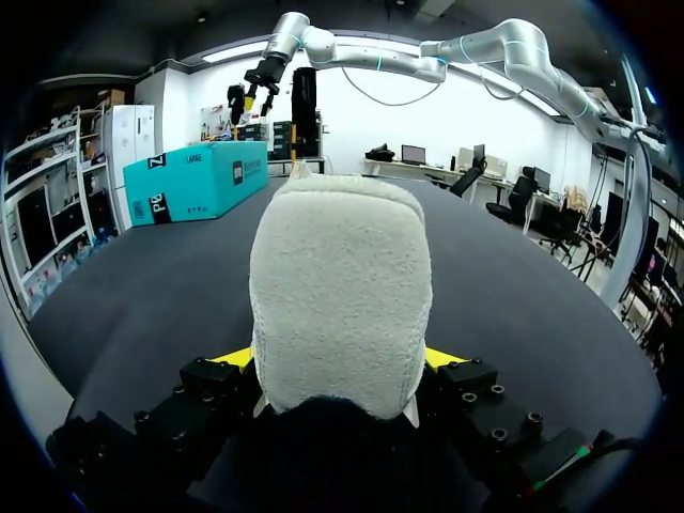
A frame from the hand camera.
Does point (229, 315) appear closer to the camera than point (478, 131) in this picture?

yes

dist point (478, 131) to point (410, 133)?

approximately 3.9 ft

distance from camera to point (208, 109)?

approximately 8.1 ft

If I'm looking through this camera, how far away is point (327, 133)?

approximately 8.9 ft

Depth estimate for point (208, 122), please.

approximately 8.4 ft

